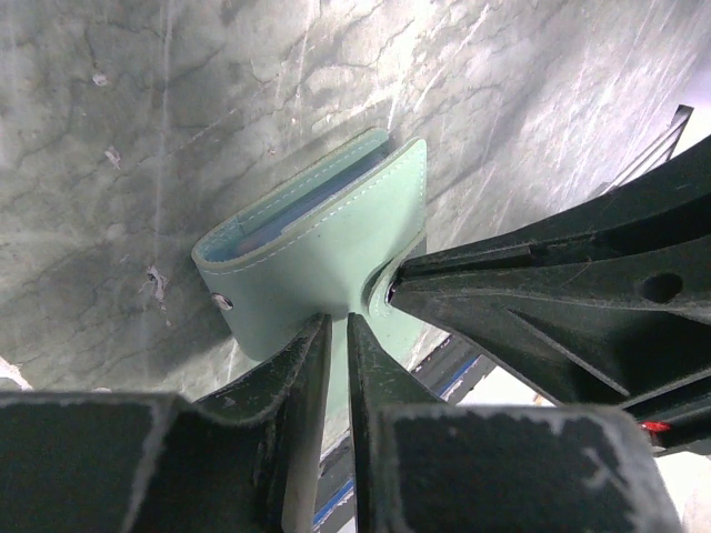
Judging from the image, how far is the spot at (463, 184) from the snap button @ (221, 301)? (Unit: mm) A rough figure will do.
About 132 millimeters.

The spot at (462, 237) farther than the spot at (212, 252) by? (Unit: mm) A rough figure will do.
About 117 millimeters.

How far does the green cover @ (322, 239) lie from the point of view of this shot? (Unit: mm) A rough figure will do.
About 123 millimeters.

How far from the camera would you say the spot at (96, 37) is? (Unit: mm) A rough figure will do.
About 79 millimeters.

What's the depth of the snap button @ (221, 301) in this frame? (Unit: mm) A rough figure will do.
About 118 millimeters.

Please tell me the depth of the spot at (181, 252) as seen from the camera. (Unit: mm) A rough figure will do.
About 113 millimeters.

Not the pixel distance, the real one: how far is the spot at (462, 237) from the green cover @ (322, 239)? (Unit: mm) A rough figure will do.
About 127 millimeters.

